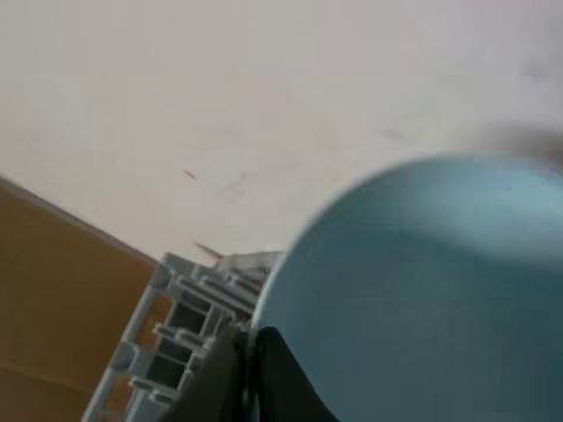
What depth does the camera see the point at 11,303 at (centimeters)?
49.8
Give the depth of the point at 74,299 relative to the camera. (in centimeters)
54.9
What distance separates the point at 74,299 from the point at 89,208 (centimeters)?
15.2
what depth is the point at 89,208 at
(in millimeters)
504
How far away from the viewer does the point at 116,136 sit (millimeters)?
306
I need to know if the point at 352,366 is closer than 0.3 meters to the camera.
Yep.
